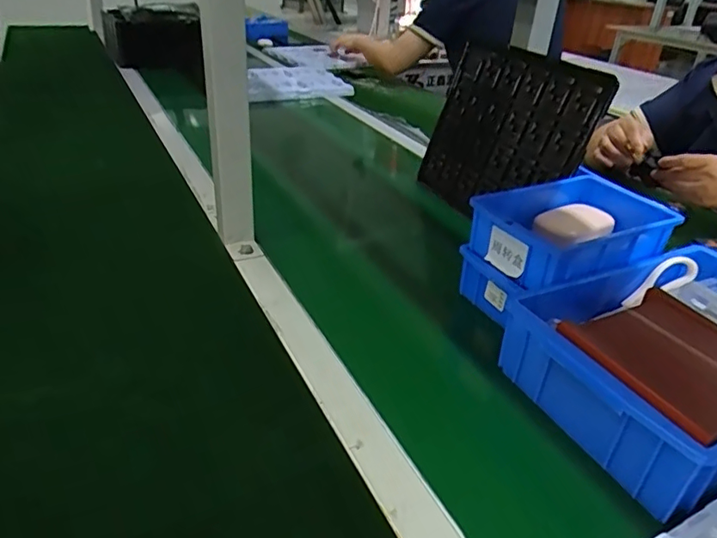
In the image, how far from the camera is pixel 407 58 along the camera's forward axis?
1.737 m

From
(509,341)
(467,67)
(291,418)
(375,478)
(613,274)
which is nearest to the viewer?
(375,478)

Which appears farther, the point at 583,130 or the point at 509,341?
the point at 583,130

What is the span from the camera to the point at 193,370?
510mm

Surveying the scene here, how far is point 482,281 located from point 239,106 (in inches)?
15.18

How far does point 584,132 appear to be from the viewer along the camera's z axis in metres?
0.718

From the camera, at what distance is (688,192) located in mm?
839

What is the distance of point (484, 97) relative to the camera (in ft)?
2.910

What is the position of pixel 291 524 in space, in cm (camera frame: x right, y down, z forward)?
(-4.7, 17.8, 37.6)

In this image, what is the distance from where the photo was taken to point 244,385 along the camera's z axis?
499 millimetres

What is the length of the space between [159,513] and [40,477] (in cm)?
9.6

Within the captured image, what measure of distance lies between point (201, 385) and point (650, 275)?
48.6cm

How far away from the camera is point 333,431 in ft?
1.505

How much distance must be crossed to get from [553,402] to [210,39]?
647mm

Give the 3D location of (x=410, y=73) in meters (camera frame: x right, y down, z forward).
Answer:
(0.178, -0.671, 1.857)

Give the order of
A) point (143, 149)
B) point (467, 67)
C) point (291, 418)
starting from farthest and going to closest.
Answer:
point (143, 149), point (467, 67), point (291, 418)

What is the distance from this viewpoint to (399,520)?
39.2 centimetres

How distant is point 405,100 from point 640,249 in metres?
0.988

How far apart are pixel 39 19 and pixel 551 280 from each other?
1.517m

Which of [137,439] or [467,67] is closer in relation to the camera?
[137,439]

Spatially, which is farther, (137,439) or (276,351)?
(276,351)

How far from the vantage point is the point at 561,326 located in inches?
18.52

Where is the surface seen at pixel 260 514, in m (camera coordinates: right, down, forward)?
(-0.069, 0.173, 0.380)
